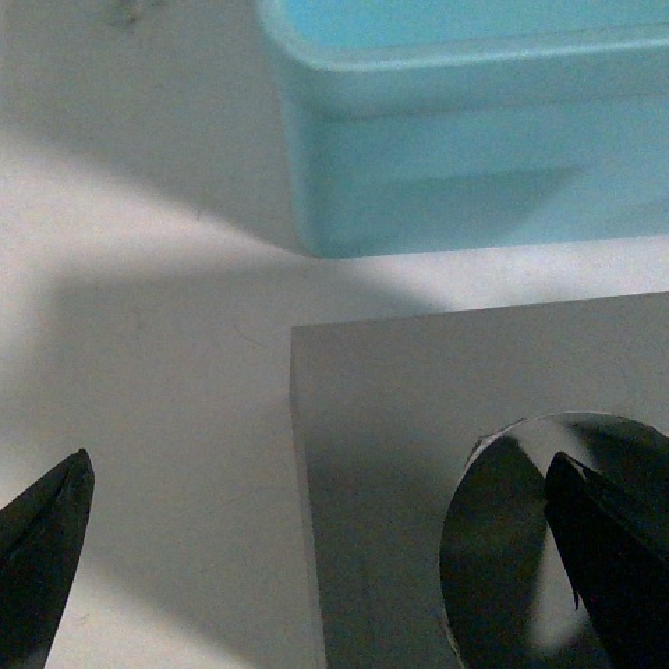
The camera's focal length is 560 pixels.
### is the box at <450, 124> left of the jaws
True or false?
False

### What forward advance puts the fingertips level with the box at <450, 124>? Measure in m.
0.031m.

